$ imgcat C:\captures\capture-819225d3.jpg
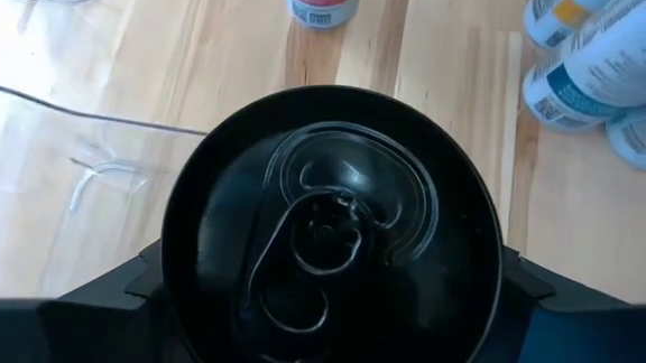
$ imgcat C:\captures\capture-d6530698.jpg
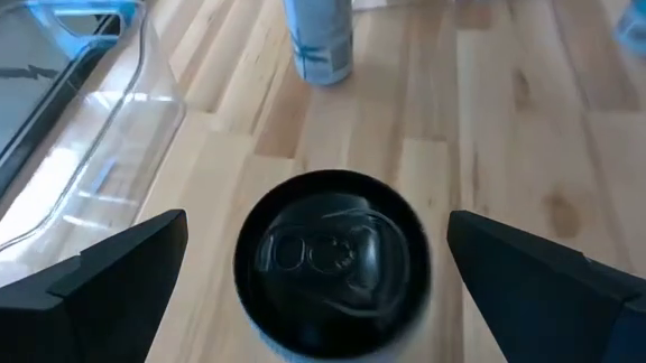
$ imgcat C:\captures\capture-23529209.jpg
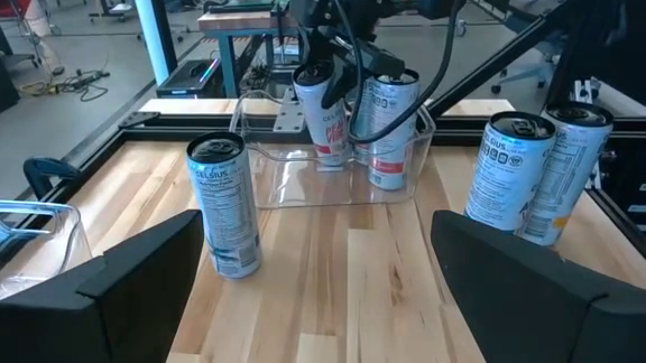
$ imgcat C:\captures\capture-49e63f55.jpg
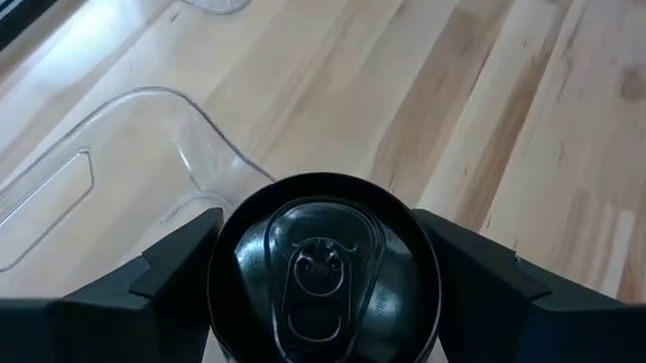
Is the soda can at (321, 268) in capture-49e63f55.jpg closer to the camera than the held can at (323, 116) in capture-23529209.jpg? Yes
